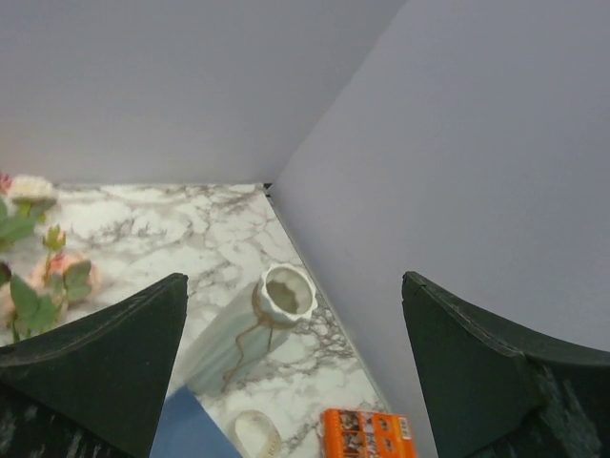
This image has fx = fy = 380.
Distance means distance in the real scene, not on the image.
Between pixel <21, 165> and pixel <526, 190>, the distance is 723 millimeters.
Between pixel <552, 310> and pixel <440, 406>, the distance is 532 millimeters.
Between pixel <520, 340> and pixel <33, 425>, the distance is 95 millimeters.
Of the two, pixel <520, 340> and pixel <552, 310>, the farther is pixel <552, 310>.
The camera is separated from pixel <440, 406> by 105 millimeters.
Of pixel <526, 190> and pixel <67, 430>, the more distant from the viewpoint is pixel <526, 190>.
